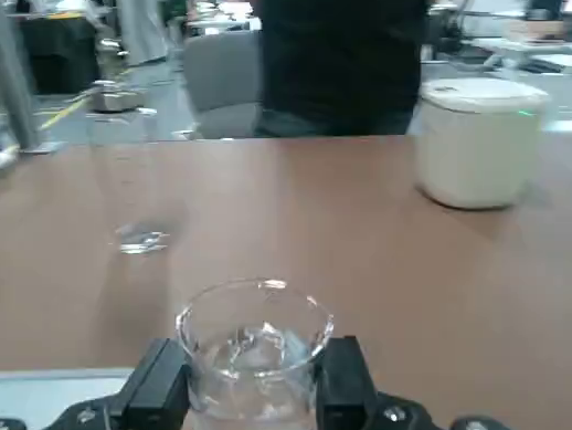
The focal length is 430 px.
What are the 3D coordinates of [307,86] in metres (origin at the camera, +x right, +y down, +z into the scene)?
(0.044, -0.264, 0.881)

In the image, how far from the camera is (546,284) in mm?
395

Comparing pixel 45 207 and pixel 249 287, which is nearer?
pixel 249 287

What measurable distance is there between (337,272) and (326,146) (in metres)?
0.385

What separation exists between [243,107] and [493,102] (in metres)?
1.191

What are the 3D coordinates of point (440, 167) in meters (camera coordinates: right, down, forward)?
(0.189, -0.058, 0.525)

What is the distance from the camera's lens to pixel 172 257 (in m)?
0.448

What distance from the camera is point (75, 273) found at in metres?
0.424

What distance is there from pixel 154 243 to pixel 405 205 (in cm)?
31.1

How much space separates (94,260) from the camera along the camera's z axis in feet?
1.457

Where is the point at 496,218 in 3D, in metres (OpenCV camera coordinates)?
(0.253, 0.004, 0.512)

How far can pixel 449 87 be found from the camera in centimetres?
52.1

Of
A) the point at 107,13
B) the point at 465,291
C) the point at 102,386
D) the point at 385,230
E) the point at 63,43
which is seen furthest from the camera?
the point at 107,13

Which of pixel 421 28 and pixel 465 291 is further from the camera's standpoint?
pixel 421 28

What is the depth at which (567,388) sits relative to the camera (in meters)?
0.291

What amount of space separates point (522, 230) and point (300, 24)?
57.3cm

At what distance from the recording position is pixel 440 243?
18.20 inches

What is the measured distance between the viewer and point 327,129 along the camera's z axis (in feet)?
2.986

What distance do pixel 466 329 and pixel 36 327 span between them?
35.5 cm

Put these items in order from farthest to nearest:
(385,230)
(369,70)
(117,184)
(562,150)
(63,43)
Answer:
(63,43), (369,70), (562,150), (385,230), (117,184)

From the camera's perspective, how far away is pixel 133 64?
21.736ft

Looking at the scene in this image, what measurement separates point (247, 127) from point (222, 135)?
8.9 cm

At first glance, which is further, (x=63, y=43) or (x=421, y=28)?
(x=63, y=43)
